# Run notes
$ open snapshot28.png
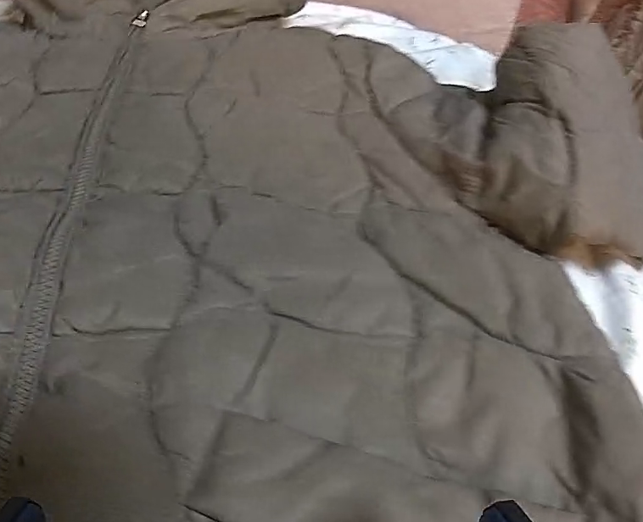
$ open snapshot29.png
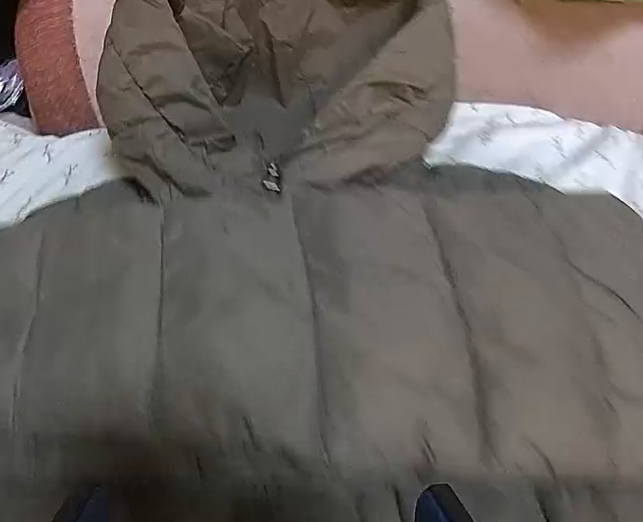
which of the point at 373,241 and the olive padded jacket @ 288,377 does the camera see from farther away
point at 373,241
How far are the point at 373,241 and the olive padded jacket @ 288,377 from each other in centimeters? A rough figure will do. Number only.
9
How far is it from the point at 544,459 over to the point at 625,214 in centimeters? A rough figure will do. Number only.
18
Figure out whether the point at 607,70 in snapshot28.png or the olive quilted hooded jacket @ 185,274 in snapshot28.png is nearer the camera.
olive quilted hooded jacket @ 185,274 in snapshot28.png
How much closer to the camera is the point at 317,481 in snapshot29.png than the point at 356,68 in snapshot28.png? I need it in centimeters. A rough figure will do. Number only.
16
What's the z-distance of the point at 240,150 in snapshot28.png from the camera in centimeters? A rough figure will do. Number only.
29
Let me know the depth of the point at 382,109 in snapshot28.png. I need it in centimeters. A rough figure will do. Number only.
35
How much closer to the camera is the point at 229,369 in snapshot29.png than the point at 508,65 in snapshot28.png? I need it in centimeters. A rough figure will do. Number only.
11
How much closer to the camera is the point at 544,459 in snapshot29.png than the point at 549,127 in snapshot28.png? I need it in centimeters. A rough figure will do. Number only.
9
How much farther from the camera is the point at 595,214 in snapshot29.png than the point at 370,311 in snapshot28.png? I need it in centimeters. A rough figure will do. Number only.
8
